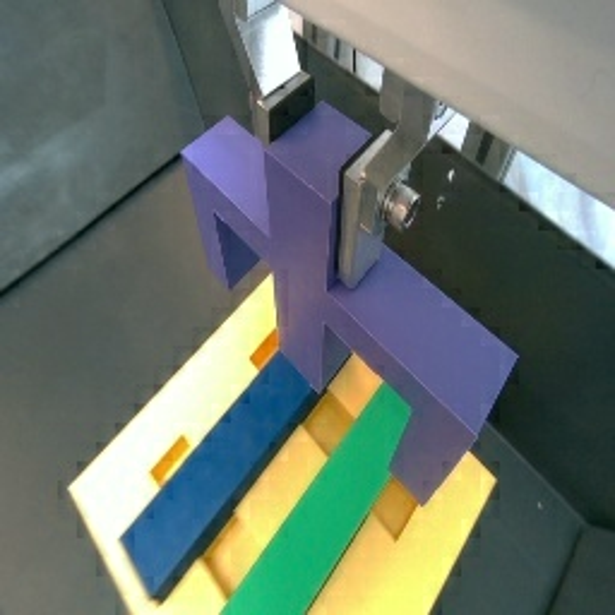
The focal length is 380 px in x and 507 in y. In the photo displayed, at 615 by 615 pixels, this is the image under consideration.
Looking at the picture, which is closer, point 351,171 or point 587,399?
point 351,171

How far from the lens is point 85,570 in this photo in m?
0.305

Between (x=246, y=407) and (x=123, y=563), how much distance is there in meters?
0.116

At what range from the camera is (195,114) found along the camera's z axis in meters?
0.512

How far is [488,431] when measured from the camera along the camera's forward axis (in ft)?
1.158

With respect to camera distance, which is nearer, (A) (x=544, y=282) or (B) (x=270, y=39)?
(B) (x=270, y=39)

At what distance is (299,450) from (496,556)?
0.181m

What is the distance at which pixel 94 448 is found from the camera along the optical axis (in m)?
0.346

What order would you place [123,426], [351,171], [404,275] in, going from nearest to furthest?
1. [351,171]
2. [404,275]
3. [123,426]

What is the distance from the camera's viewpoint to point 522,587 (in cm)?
30.1

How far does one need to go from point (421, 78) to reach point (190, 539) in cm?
24.4

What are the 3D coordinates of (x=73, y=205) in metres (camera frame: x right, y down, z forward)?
(-0.271, -0.091, 0.442)

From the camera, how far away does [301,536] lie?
24.2 cm

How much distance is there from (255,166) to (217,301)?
0.247m

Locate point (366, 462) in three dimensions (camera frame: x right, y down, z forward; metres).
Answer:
(0.046, 0.082, 0.262)

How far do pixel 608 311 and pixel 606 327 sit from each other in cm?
1.1

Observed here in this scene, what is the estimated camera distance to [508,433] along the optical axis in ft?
1.132

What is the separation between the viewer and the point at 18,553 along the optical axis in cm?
31.1

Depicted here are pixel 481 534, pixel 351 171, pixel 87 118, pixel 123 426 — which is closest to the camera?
pixel 351 171

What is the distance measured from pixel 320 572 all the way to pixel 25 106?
0.474m

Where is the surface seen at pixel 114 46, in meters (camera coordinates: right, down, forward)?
(-0.232, -0.242, 0.461)

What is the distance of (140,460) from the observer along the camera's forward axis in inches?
11.37
